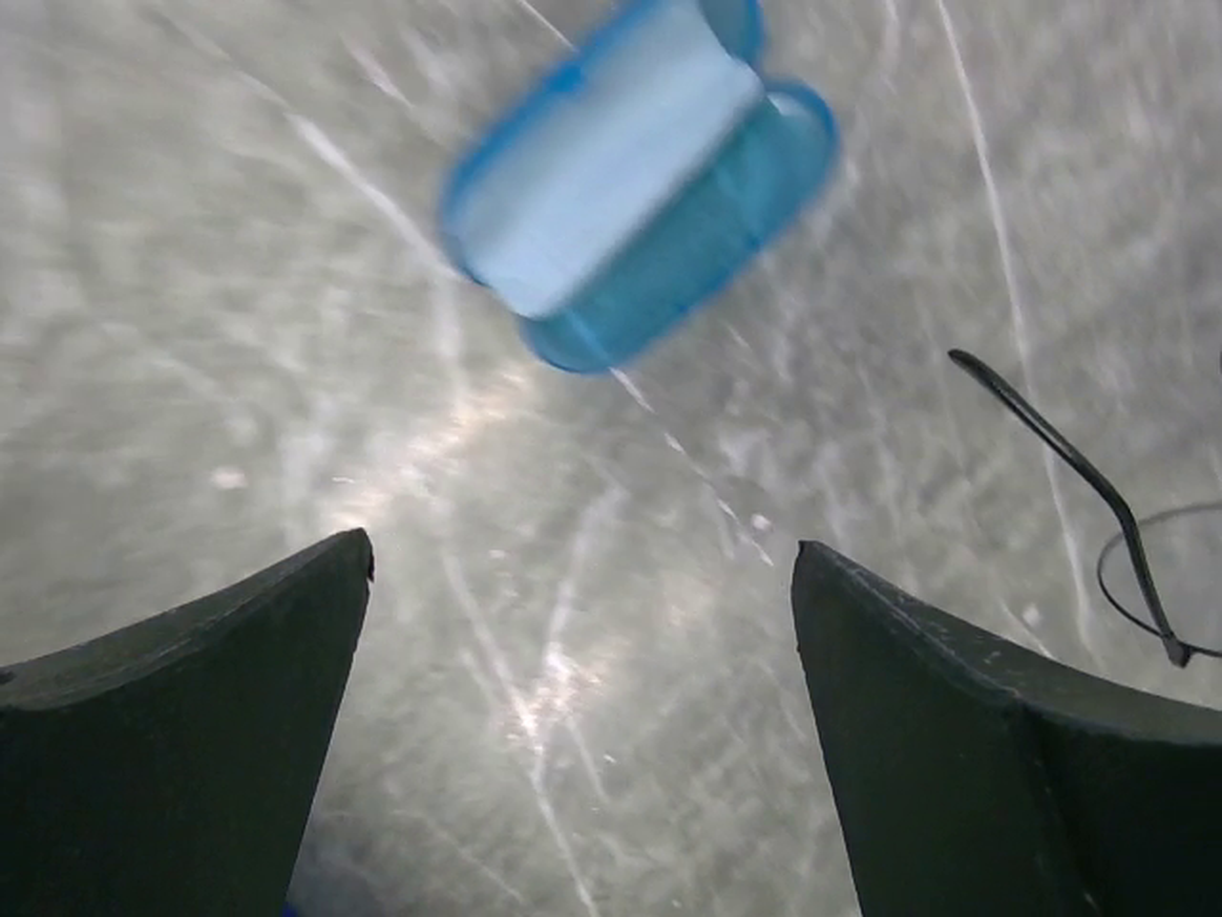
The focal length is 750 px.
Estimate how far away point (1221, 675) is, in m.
0.367
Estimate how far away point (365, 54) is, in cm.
33.4
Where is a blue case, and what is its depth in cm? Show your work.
Pixel: (634, 182)
Edge pixels: (502, 298), (756, 72)
Size in pixels = sqrt((756 - 502)^2 + (298 - 72)^2) = 340 px
Actual size: about 14.3 cm
Depth = focal length * actual size / size in pixels = 750 * 14.3 / 340 = 31.5 cm
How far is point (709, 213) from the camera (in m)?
0.340
